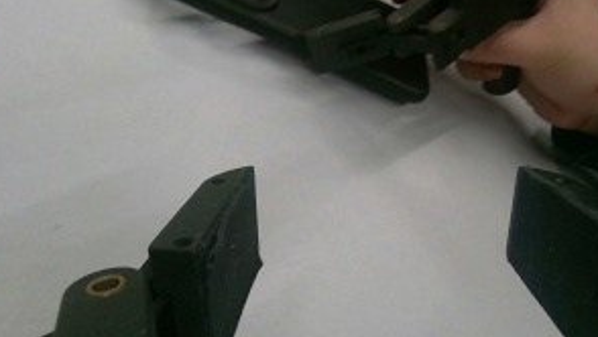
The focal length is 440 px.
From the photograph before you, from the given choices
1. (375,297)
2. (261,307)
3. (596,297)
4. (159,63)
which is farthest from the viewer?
(159,63)

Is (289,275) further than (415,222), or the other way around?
(415,222)

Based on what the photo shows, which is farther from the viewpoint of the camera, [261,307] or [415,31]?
[415,31]

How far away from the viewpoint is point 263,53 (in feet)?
0.793

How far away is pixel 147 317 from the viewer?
64mm

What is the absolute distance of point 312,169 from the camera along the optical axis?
214 millimetres

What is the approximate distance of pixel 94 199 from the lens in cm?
16.7

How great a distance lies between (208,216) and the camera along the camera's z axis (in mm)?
81

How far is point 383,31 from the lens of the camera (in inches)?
8.51

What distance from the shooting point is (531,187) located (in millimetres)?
92

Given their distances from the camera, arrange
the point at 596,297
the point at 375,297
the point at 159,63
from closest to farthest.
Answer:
the point at 596,297, the point at 375,297, the point at 159,63

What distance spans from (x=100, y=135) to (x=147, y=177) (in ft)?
0.081

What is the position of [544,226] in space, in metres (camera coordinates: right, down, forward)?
(0.051, 0.012, 0.087)

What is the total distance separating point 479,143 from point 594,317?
22.0 centimetres

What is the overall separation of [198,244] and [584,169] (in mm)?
331

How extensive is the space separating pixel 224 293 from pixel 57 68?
15.1cm

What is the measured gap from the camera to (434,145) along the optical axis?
0.259 m

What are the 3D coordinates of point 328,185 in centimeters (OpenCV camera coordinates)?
(1.5, 0.8, 21.2)

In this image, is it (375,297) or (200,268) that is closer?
(200,268)

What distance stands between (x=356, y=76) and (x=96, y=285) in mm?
199

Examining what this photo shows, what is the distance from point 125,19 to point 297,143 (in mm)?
99

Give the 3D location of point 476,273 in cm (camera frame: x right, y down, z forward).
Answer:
(9.2, 5.4, 21.9)

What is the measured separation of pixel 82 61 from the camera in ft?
0.643
